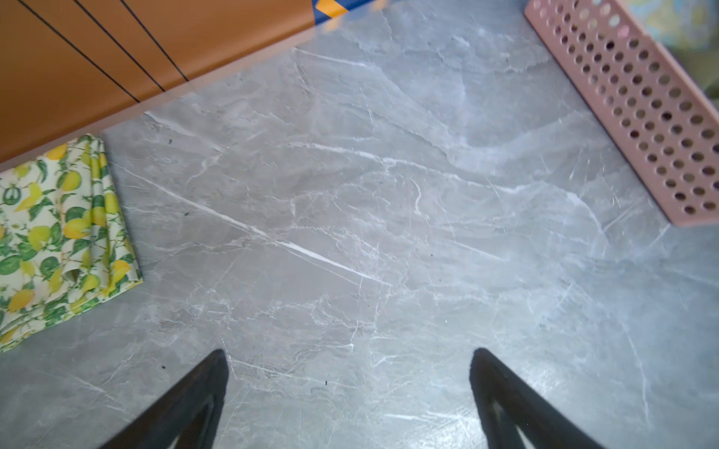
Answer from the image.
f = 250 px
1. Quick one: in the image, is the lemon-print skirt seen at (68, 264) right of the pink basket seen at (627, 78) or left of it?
left
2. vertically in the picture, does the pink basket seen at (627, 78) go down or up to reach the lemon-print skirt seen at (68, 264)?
down
